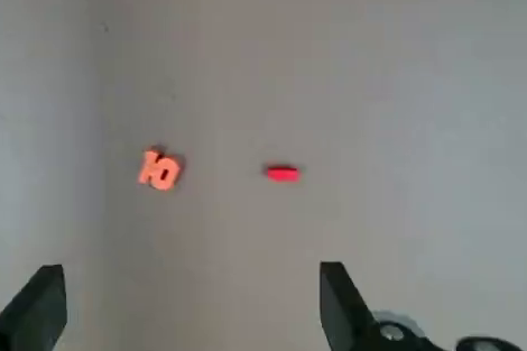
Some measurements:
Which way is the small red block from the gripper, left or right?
right

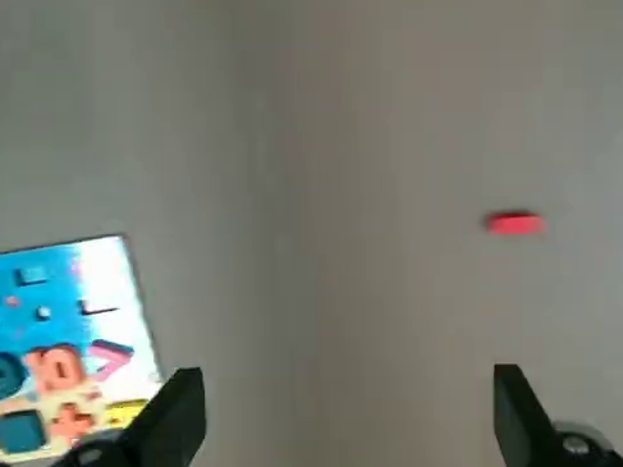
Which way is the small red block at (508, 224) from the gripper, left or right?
right

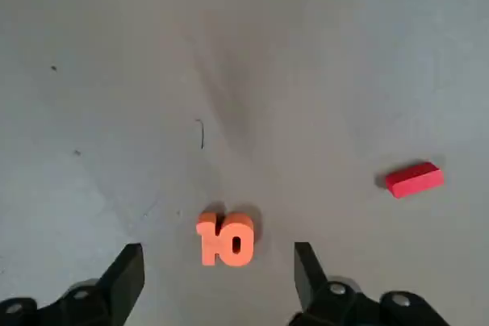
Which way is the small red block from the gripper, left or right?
right

